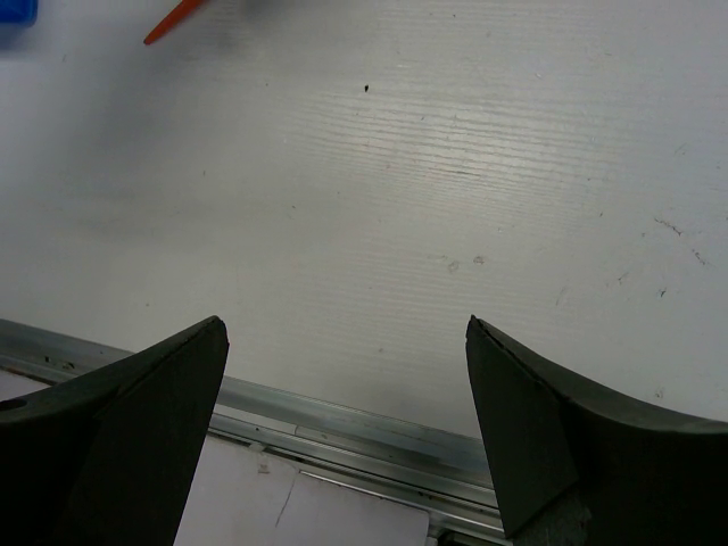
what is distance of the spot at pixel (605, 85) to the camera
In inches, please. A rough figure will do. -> 10 in
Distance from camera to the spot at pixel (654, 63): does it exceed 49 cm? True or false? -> false
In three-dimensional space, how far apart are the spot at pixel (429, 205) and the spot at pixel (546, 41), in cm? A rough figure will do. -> 11 cm
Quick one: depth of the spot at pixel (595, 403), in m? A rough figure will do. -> 0.08 m
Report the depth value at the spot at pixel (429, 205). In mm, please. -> 267 mm
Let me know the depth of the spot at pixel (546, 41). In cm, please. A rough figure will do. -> 25 cm
